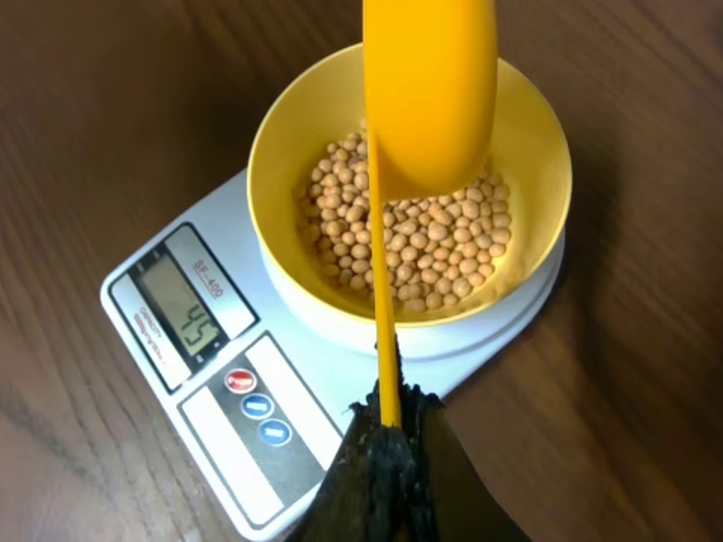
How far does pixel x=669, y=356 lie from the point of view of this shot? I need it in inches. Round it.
Estimated at 9 inches.
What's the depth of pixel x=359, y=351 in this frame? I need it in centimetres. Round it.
Estimated at 22 centimetres.
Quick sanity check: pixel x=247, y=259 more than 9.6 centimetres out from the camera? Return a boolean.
True
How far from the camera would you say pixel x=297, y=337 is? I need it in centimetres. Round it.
Approximately 23 centimetres.
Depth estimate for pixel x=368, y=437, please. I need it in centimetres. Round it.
About 8 centimetres.
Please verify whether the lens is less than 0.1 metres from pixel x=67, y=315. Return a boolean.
False
